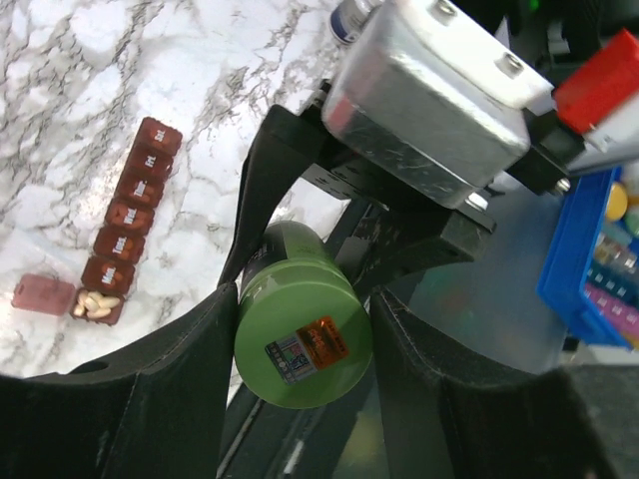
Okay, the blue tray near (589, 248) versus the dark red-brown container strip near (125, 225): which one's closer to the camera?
I'd say the dark red-brown container strip.
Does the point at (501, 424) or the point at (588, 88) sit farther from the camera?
The point at (588, 88) is the farther one.
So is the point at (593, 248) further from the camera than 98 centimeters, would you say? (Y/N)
N
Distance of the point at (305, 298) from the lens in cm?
Roughly 13.1 centimeters from the viewpoint.
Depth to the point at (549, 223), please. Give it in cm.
It's 78.3 centimeters away.
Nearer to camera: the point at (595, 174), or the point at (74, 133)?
The point at (74, 133) is in front.
